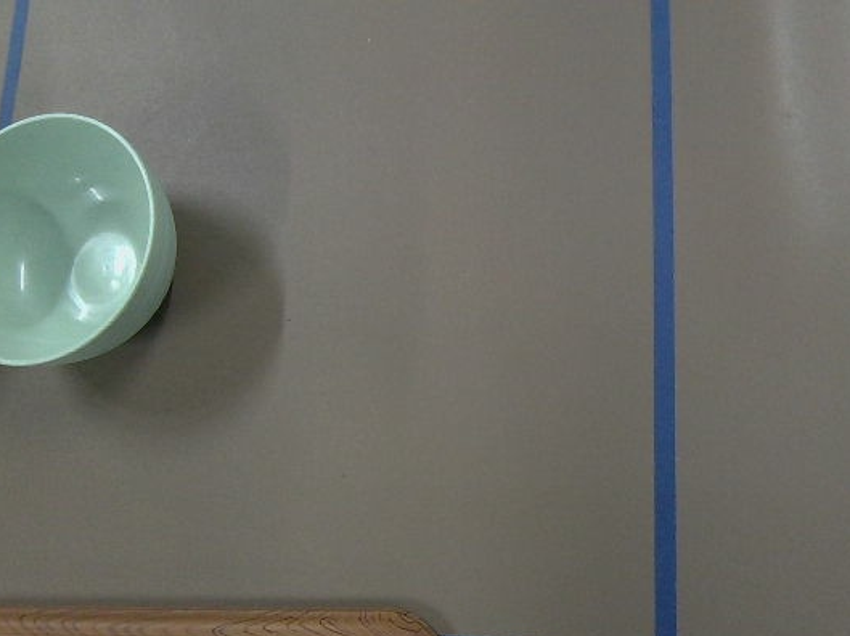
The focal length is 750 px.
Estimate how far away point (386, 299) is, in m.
0.400
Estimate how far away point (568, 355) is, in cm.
37.7
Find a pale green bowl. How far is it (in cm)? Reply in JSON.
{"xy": [60, 240], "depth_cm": 43.5}
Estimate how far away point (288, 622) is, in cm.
37.1
